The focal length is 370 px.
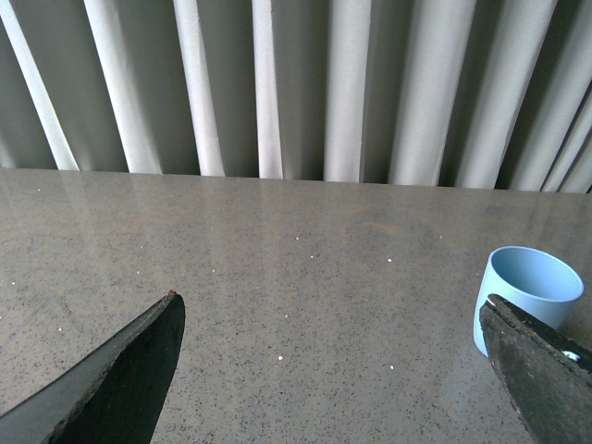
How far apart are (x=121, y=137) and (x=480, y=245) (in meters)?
0.67

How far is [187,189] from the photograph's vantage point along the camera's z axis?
70.3 cm

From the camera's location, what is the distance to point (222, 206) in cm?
64.7

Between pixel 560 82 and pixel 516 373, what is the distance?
2.278 ft

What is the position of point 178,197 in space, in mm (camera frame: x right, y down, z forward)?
(-214, -54, 673)

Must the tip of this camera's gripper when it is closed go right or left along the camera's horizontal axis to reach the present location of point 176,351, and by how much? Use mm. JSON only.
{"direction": "left", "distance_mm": 40}

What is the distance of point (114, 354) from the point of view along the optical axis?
7.3 cm

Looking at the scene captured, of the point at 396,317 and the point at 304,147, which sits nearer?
the point at 396,317

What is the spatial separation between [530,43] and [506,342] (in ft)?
2.09

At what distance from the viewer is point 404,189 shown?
714mm

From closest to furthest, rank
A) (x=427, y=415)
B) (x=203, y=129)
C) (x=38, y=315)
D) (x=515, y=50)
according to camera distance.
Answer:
(x=427, y=415) → (x=38, y=315) → (x=515, y=50) → (x=203, y=129)

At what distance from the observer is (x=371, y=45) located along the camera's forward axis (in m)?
0.58

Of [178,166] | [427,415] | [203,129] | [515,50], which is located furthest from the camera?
[178,166]

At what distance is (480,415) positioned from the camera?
0.33 meters

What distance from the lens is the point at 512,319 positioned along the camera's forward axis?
0.09 metres

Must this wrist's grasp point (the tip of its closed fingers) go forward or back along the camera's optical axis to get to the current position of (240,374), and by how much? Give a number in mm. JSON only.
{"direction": "forward", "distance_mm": 256}

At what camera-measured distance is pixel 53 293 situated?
45.2 centimetres

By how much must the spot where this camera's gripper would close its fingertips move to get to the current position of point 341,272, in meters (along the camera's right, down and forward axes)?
(0.053, 0.039, 0.391)

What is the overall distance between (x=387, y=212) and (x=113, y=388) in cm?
59.9

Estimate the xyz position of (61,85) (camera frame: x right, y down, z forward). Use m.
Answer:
(-0.426, -0.258, 0.666)

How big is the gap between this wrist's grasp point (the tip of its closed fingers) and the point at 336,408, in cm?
26.9

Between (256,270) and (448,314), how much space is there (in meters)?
0.24

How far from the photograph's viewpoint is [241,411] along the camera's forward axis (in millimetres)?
326

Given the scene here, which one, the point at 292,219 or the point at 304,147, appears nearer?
the point at 292,219

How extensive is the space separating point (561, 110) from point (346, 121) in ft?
1.18

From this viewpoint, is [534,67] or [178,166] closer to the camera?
[534,67]

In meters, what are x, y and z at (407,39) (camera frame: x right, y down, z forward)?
(0.184, -0.308, 0.600)
